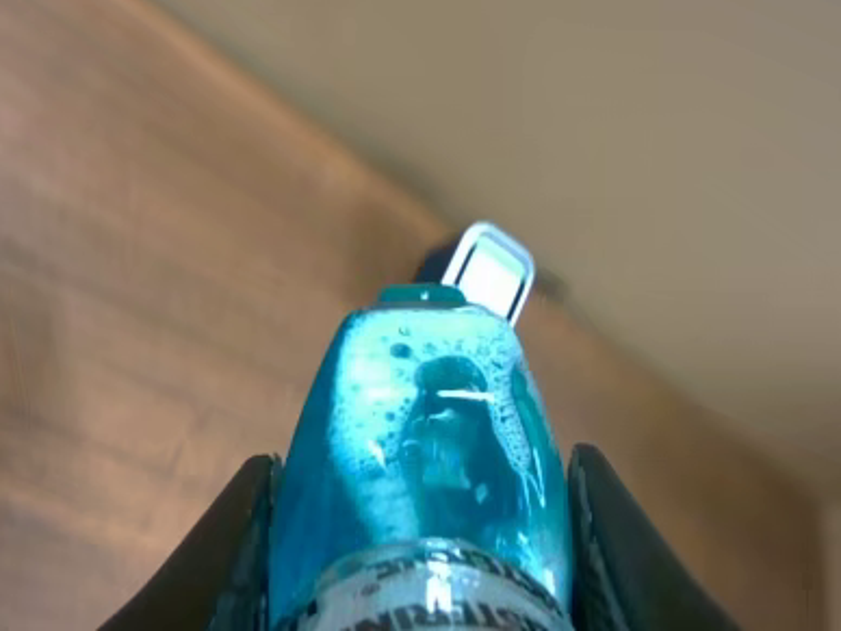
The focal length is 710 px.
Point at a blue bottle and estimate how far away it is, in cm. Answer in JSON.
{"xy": [421, 501], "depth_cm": 7.5}
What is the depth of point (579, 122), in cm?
61.0
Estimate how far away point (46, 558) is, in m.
0.42
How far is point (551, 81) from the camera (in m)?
0.58
